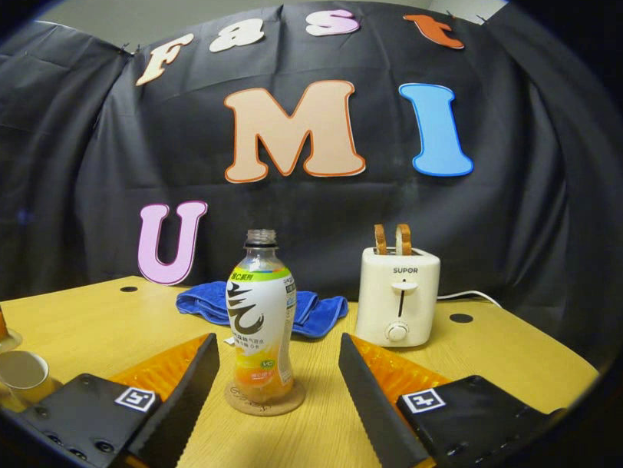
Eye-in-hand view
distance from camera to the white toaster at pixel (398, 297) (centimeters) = 32.7
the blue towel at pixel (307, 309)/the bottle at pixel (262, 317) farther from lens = blue towel
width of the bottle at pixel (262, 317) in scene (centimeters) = 5.7
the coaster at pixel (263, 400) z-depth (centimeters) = 20.4
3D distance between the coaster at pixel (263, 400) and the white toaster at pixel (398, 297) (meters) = 0.247
